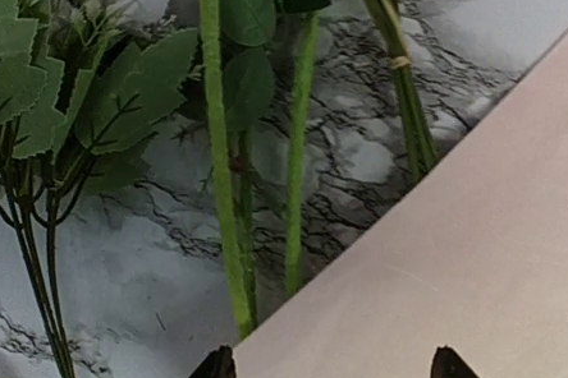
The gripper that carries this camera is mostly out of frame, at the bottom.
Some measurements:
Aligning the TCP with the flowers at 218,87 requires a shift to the left.
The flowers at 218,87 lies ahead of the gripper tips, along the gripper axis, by 103 millimetres.
